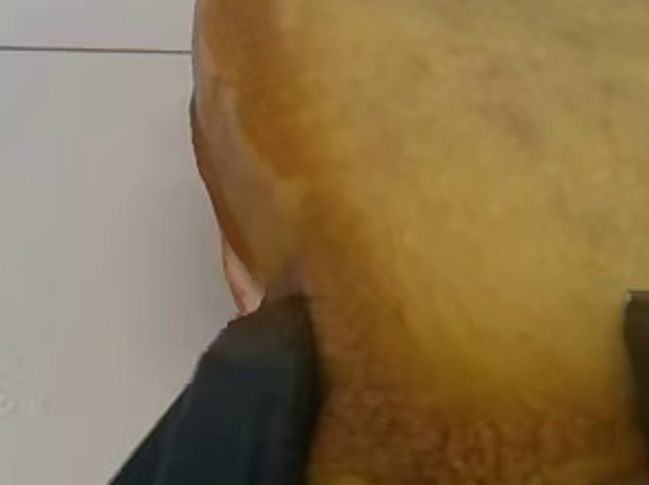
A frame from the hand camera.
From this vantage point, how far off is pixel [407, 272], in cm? About 9.9 cm from the camera.
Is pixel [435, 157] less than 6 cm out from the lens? No.
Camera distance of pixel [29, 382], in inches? Approximately 6.2 in.
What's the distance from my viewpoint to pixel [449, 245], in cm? Depth: 10.3 cm.
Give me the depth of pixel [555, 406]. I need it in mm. Somewhere near 91 mm.
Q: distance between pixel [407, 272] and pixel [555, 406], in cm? 2.2 cm
